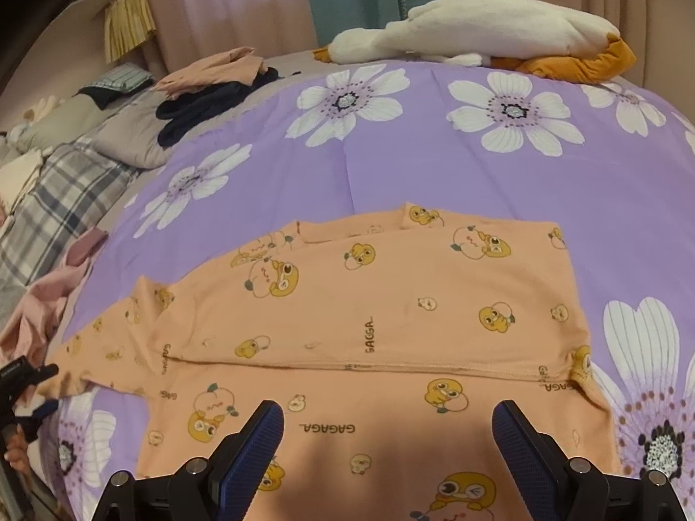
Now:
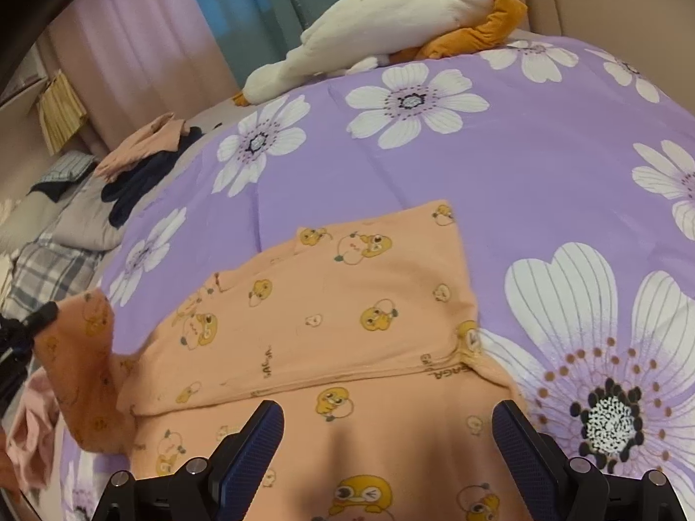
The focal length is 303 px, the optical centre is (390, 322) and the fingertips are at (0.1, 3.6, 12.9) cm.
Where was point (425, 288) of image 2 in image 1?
[542, 303]
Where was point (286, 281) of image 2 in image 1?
[393, 254]
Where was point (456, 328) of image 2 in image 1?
[572, 349]
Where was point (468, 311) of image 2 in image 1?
[583, 337]
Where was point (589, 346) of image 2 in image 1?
[657, 390]
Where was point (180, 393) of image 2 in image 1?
[240, 345]
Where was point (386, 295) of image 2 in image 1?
[504, 299]
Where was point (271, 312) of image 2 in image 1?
[374, 282]
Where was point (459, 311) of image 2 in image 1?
[574, 334]
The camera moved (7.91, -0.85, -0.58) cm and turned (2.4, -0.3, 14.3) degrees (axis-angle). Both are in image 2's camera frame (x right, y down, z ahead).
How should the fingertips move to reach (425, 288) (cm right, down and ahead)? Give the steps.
Match in image 1: (542, 303)
Lens distortion: too large to triangulate
Depth ≈ 20.2 cm
Right of the camera = (x - centre x) × depth / focal length = (425 - 390) × 20.2 / 303 = 2.3 cm
Down from the camera = (y - centre y) × depth / focal length = (288 - 322) × 20.2 / 303 = -2.3 cm
Offset = (right, down, depth) - fingertips = (2.3, -2.3, 20.2) - (0.1, 3.6, 12.9) = (2.2, -5.9, 7.3) cm
If I closed now, would that point be between the fingertips? no
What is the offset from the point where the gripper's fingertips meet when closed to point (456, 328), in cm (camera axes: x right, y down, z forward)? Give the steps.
Match in image 1: (572, 349)
Lens distortion: too large to triangulate
Depth ≈ 17.7 cm
Right of the camera = (x - centre x) × depth / focal length = (456 - 390) × 17.7 / 303 = 3.9 cm
Down from the camera = (y - centre y) × depth / focal length = (328 - 322) × 17.7 / 303 = 0.4 cm
Offset = (right, down, depth) - fingertips = (3.9, 0.4, 17.7) - (0.1, 3.6, 12.9) = (3.8, -3.2, 4.8) cm
If I closed now, would that point be between the fingertips? no
